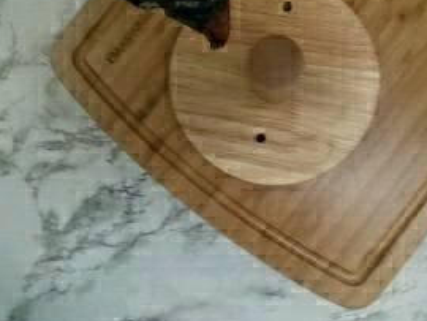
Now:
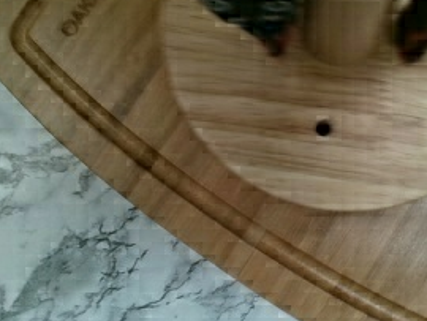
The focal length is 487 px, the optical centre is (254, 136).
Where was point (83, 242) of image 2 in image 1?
[111, 191]
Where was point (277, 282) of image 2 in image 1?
[231, 225]
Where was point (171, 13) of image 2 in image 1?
[176, 64]
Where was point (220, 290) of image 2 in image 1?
[196, 227]
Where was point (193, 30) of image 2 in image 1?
[193, 75]
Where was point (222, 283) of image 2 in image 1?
[197, 223]
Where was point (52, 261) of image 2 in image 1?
[91, 202]
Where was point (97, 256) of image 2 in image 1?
[120, 201]
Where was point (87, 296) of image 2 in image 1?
[113, 225]
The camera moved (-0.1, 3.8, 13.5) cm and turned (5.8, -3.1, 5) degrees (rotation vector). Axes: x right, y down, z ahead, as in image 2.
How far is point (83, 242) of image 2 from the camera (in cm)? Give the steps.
Same point in image 1: (111, 191)
Lens distortion: small
Without the rotation = (111, 191) rotated by (-5.8, 3.1, -5) degrees = (144, 252)
Shift in x = 144 - 83 = 61 px
Pixels from centre = 144 - 254 = -110 px
Depth = (focal length * move right - pixels from centre * move ahead) / shift = (487 * (-0.1) - (-110) * 13.5) / 61 = (-48.7 - (-1485)) / 61 = 1436.3 / 61 = 23.5 cm
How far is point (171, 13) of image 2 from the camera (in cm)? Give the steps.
Same point in image 1: (176, 64)
Lens distortion: small
Without the rotation = (176, 64) rotated by (-5.8, 3.1, -5) degrees = (200, 120)
Shift in y = 120 - 13 = 107 px
Pixels from centre = 120 - 136 = -16 px
Depth = (focal length * move down - pixels from centre * move ahead) / shift = (487 * 3.8 - (-16) * 13.5) / 107 = (1850.6 - (-216)) / 107 = 2066.6 / 107 = 19.3 cm
